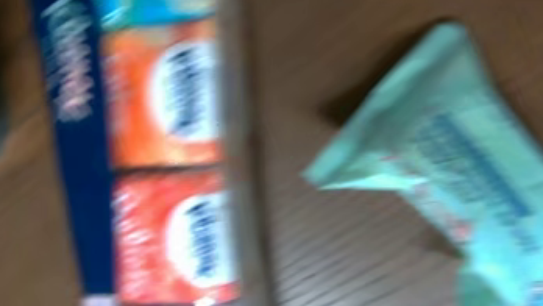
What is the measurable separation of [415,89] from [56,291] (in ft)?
0.690

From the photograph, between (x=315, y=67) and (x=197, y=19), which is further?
(x=315, y=67)

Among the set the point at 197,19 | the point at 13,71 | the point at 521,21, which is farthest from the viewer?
the point at 13,71

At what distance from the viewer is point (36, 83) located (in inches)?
9.96

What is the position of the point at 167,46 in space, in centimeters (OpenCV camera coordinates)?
(-3.7, -3.8, 18.3)

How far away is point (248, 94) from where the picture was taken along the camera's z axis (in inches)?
9.42

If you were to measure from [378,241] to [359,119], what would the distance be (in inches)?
2.54

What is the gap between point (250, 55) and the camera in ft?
0.778

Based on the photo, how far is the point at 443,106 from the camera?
196 mm

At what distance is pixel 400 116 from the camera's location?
200 millimetres

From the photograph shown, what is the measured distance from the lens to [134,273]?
0.195m

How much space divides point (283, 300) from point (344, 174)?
0.283 feet

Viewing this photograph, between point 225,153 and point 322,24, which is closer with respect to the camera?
point 225,153

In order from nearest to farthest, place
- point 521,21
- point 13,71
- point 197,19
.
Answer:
point 197,19 < point 521,21 < point 13,71

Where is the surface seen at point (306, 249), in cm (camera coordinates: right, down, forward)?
(1.7, 4.7, 24.6)

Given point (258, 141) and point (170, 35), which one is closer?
point (170, 35)

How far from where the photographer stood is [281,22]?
23.3 centimetres

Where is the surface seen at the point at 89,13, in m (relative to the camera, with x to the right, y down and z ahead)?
(-0.066, -0.051, 0.186)

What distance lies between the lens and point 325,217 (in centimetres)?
24.3

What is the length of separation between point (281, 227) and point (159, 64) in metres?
0.103

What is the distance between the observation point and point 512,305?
0.612 feet

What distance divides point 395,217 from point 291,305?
0.068 meters

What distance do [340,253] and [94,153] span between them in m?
0.124
